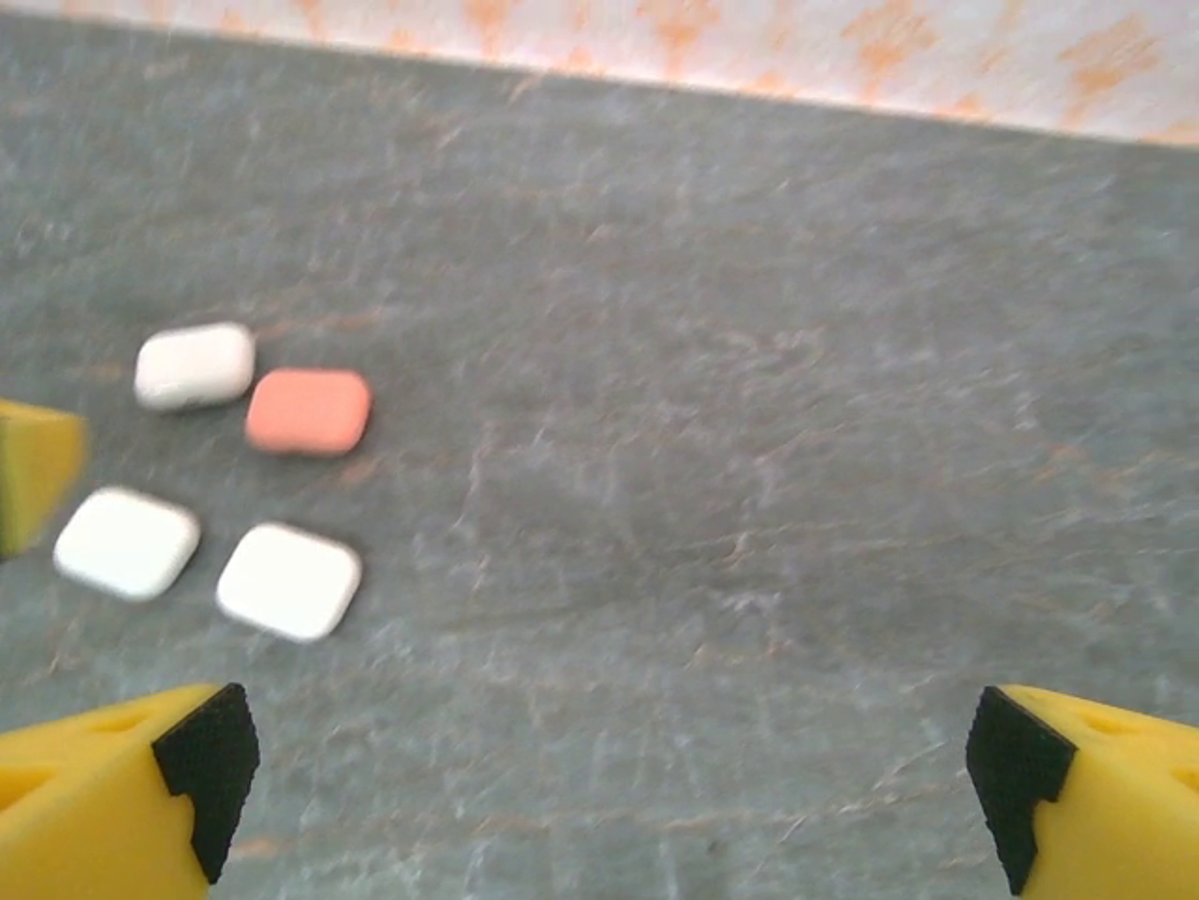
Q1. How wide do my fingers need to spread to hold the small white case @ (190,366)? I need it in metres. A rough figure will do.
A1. 0.06

